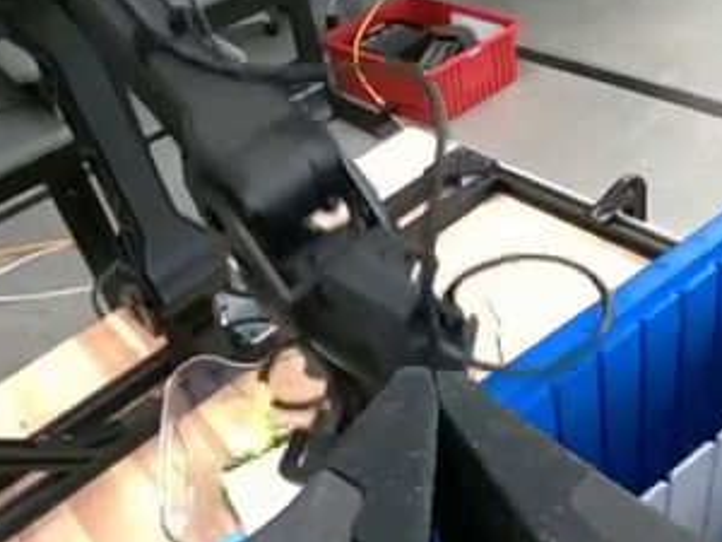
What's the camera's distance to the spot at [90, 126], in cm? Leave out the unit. 55.4
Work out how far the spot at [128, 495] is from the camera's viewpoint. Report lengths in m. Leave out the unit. 0.644
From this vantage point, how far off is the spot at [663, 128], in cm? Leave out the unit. 224.8
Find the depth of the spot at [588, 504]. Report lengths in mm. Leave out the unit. 67
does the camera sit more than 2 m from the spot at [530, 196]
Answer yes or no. no
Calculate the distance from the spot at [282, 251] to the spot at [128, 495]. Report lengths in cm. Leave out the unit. 35.1
